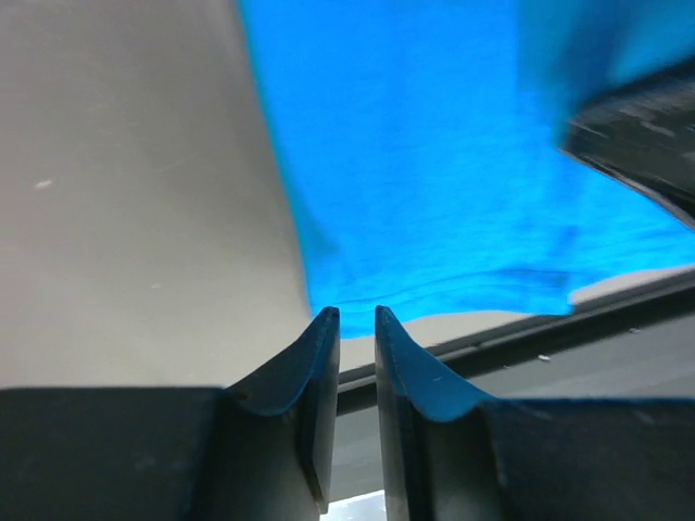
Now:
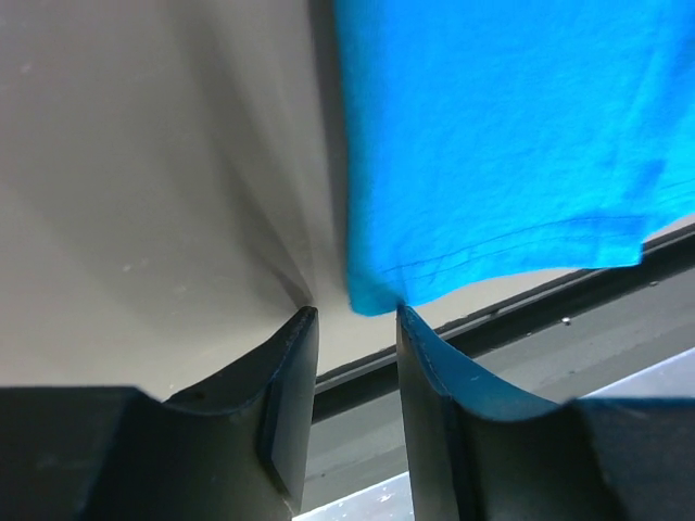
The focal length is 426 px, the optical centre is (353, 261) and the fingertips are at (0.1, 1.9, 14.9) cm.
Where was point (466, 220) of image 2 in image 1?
[402, 267]
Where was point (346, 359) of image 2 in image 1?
[349, 367]
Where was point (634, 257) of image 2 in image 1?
[562, 307]
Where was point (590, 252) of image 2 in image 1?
[520, 299]
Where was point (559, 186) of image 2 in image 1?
[483, 243]
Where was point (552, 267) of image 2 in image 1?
[489, 309]
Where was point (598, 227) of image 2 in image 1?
[526, 278]
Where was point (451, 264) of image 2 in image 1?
[395, 302]
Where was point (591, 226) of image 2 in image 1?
[519, 277]
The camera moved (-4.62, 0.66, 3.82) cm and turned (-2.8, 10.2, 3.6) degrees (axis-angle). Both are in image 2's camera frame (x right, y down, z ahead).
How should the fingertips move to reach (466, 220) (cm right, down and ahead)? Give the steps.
In image 1: (402, 267)
Lens distortion: small
Without the rotation = (402, 267) rotated by (2.8, -10.2, -3.6) degrees = (326, 245)
Disparity in x = 326 - 466 = -140 px
Pixels from centre = 326 - 353 = -27 px
Depth = (focal length * move right - pixels from centre * move ahead) / disparity = (426 * (-4.62) - (-27) * 3.82) / (-140) = (-1968.12 - (-103.14)) / (-140) = -1864.98 / (-140) = 13.3 cm
Right of the camera = (x - centre x) * depth / focal length = (466 - 353) * 13.3 / 426 = 3.5 cm
Down from the camera = (y - centre y) * depth / focal length = (220 - 261) * 13.3 / 426 = -1.3 cm
From the fingertips = (right, down, depth) - fingertips = (3.5, -1.3, 13.3) - (0.1, 1.9, 14.9) = (3.4, -3.2, -1.6) cm
Would closing now pinch that exact spot? no
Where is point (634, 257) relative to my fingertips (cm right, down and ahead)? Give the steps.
In image 1: (562, 307)
Lens distortion: small
Without the rotation = (562, 307) rotated by (2.8, -10.2, -3.6) degrees = (476, 274)
Disparity in x = 476 - 634 = -158 px
Pixels from centre = 476 - 353 = 123 px
Depth = (focal length * move right - pixels from centre * move ahead) / disparity = (426 * (-4.62) - 123 * 3.82) / (-158) = (-1968.12 - 469.86) / (-158) = -2437.98 / (-158) = 15.4 cm
Right of the camera = (x - centre x) * depth / focal length = (634 - 353) * 15.4 / 426 = 10.2 cm
Down from the camera = (y - centre y) * depth / focal length = (257 - 261) * 15.4 / 426 = -0.1 cm
From the fingertips = (right, down, depth) - fingertips = (10.2, -0.1, 15.4) - (0.1, 1.9, 14.9) = (10.1, -2.0, 0.5) cm
Would closing now pinch that exact spot? no
